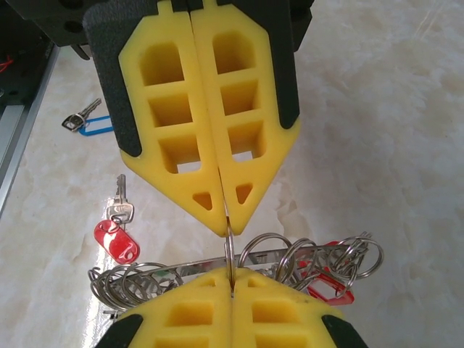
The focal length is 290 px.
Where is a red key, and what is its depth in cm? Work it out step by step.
Pixel: (110, 235)
Opposite edges: (106, 251), (125, 232)
Span in pixels = sqrt((125 - 106)^2 + (251 - 232)^2) = 27 px
Physical span: about 2.3 cm
Distance = focal length * physical span / span in pixels = 290 * 2.3 / 27 = 24.7 cm
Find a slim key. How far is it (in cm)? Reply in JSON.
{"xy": [75, 121], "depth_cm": 31.9}
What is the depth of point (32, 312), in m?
0.230
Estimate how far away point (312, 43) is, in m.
0.384
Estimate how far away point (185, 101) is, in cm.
7.8
